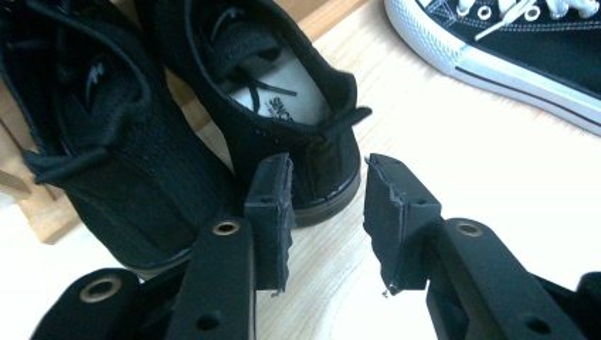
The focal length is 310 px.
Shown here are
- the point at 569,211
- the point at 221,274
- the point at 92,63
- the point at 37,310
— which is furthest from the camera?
the point at 569,211

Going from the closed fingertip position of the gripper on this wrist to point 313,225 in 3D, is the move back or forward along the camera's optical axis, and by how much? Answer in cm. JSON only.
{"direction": "forward", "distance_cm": 10.4}

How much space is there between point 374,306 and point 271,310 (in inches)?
2.64

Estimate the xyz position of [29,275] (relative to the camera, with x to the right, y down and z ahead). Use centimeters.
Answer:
(-18.4, 7.1, 20.7)

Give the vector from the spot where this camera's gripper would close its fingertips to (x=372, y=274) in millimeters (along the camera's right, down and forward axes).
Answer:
(38, 62, 93)

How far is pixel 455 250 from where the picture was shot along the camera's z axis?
2.55 inches

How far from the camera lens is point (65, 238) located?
216mm

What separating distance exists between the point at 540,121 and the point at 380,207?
0.781 feet

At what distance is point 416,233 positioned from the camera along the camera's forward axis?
0.079m

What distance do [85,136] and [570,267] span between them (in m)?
0.315

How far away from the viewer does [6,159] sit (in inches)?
9.04

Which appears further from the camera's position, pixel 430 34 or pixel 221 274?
pixel 430 34

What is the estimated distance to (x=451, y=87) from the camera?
0.262 metres

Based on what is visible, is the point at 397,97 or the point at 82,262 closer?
the point at 82,262

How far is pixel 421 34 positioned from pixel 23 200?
1.075 ft

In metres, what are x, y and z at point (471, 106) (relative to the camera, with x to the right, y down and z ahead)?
(0.142, -0.053, 0.255)

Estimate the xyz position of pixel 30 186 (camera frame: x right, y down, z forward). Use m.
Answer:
(-0.195, 0.012, 0.220)

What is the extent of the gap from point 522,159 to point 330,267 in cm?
17.1

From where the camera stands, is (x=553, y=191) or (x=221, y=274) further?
(x=553, y=191)

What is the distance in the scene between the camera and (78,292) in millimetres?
56

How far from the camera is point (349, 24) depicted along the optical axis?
29.0 cm

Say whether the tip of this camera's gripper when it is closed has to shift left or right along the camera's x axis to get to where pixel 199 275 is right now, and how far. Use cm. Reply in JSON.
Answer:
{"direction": "left", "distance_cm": 2.9}

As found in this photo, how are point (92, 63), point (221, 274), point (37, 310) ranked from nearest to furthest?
1. point (221, 274)
2. point (92, 63)
3. point (37, 310)

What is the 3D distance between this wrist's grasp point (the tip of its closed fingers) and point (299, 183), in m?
0.061

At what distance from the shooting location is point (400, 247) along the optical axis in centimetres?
8.0

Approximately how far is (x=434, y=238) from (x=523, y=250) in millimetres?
186

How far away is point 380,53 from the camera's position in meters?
0.278
